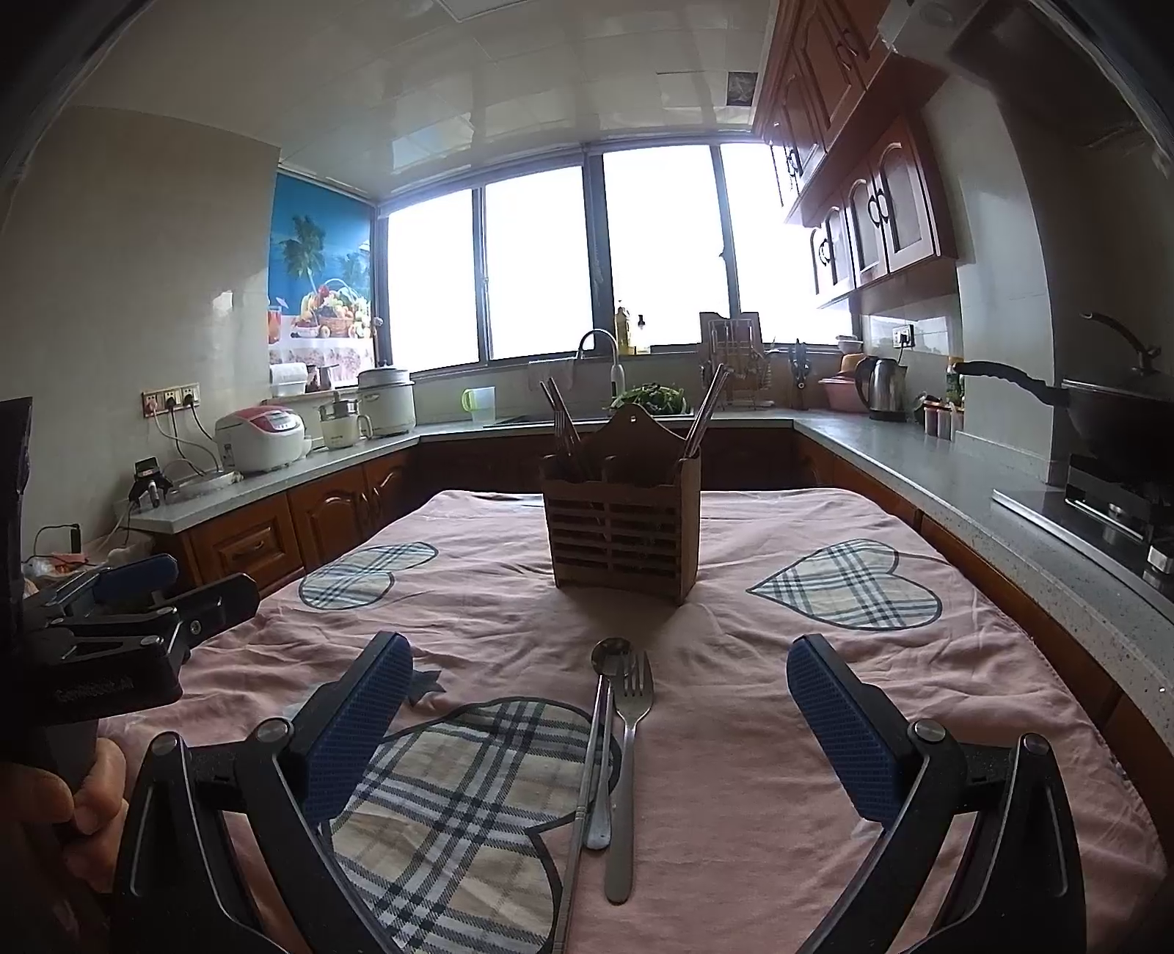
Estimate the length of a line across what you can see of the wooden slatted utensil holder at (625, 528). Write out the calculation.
True size ≈ 18.6 cm
Edge pixels: (617, 588), (622, 408)
Size in the image = √((622 − 617)² + (588 − 408)²) = 180 px
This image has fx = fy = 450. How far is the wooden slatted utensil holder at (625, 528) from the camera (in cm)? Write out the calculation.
Depth = focal length × true size ÷ size in the image = 450 × 18.6 ÷ 180 = 46.5 cm
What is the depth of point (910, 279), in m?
0.990
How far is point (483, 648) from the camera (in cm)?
36.5
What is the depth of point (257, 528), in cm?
95.7
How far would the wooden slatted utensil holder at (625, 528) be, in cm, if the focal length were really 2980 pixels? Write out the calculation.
Depth = focal length × true size ÷ size in the image = 2980 × 18.6 ÷ 180 = 307.9 cm
